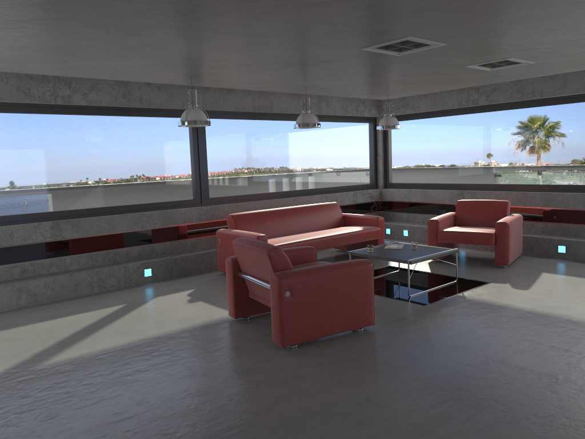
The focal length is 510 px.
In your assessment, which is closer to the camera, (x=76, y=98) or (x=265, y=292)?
(x=265, y=292)

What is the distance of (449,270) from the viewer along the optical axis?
720 cm

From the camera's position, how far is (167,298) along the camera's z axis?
6.23m

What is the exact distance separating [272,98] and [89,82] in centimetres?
306

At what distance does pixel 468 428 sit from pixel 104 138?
593 cm

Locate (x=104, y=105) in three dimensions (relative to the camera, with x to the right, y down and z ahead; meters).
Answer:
(-2.54, -1.54, 6.86)

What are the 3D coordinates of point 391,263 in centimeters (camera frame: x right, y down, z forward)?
(153, 67, 781)

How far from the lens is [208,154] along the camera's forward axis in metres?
8.11

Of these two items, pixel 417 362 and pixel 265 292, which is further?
pixel 265 292

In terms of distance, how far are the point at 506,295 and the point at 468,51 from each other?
9.02 feet

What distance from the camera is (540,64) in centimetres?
596

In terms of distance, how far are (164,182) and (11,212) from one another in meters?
2.11

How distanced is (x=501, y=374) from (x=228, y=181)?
221 inches

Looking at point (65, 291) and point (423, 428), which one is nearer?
point (423, 428)

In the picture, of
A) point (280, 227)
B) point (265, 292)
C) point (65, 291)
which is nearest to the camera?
point (265, 292)

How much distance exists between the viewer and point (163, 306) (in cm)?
591

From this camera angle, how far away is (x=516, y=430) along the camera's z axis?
2.98 metres

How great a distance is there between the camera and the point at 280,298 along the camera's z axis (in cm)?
428

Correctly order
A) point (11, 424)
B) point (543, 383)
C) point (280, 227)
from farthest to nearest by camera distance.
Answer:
point (280, 227) → point (543, 383) → point (11, 424)

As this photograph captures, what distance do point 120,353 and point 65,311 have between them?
1754 millimetres

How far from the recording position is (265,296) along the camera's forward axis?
487cm

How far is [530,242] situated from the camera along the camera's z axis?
798 centimetres

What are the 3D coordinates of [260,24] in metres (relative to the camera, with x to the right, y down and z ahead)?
(-0.24, -1.45, 3.77)
